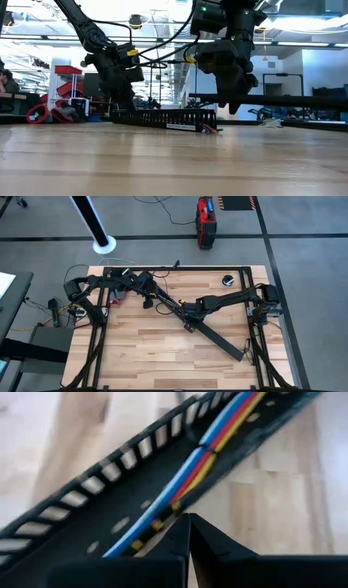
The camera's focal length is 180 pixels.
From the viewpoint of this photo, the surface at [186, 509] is 13 cm away.
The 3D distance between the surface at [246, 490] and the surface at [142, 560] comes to 13 cm.
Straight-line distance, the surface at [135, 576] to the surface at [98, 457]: 13 cm.
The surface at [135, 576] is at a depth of 4 cm.
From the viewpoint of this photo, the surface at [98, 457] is 15 cm away.
